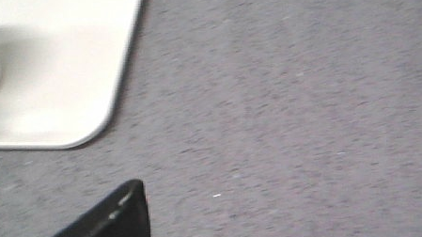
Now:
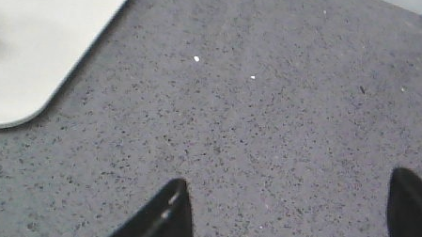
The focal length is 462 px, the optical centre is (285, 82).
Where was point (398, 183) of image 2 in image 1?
on the gripper
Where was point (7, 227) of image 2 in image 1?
hidden
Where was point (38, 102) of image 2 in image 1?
[103, 112]
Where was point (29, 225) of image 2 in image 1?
hidden
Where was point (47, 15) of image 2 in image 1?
[81, 33]
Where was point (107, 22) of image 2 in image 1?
[134, 18]
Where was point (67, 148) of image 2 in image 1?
[142, 142]
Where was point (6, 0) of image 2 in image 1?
[41, 33]
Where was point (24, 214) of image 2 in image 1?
hidden
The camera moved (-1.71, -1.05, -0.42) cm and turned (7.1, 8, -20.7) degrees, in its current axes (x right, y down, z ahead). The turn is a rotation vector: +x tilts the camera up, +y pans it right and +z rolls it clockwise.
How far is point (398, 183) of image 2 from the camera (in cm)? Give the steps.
Same point in image 1: it moves with the camera, so can't triangulate
Depth: about 10.5 cm
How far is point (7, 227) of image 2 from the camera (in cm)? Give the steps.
Same point in image 1: hidden, so can't triangulate
Depth: about 30.2 cm
